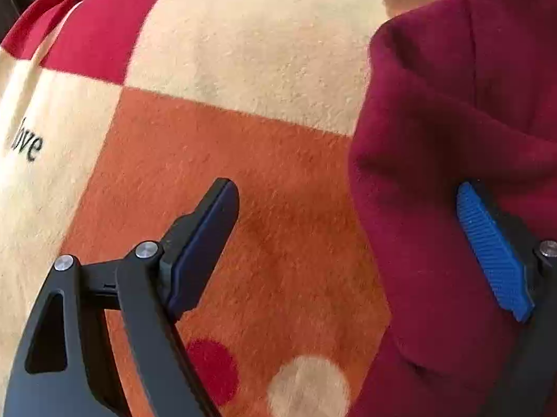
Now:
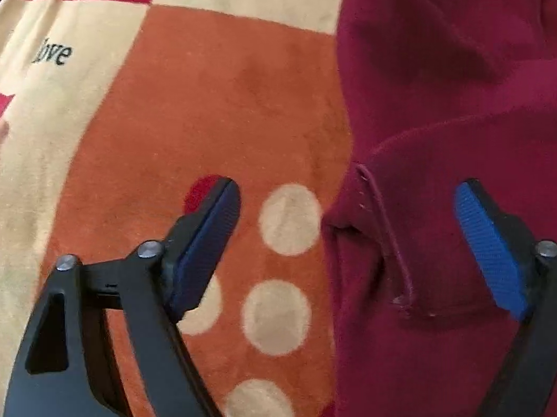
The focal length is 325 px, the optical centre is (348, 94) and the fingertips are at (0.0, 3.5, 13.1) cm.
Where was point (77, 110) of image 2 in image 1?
[46, 227]
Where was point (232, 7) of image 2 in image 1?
[221, 96]
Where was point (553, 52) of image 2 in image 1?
out of view
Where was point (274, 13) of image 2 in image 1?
[279, 107]
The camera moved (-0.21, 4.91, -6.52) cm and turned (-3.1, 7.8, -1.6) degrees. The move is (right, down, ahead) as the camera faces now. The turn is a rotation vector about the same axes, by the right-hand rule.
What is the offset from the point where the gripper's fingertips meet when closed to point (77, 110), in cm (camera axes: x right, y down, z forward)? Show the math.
In image 1: (46, 227)
Lens distortion: too large to triangulate
Estimated depth: about 14.7 cm
Right of the camera: about -16.7 cm
Down from the camera: about 1.0 cm
Offset = (right, down, depth) - fingertips = (-16.7, 1.0, 14.7) - (0.0, 3.5, 13.1) = (-16.7, -2.5, 1.6) cm
Is that point where the fingertips would close? no
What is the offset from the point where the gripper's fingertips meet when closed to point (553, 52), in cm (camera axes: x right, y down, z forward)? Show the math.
In image 1: out of view, so can't triangulate
Estimated depth: about 20.1 cm
Right of the camera: about 14.9 cm
Down from the camera: about -3.0 cm
Offset = (right, down, depth) - fingertips = (14.9, -3.0, 20.1) - (0.0, 3.5, 13.1) = (14.9, -6.5, 7.0) cm
Is that point where the fingertips would close? no
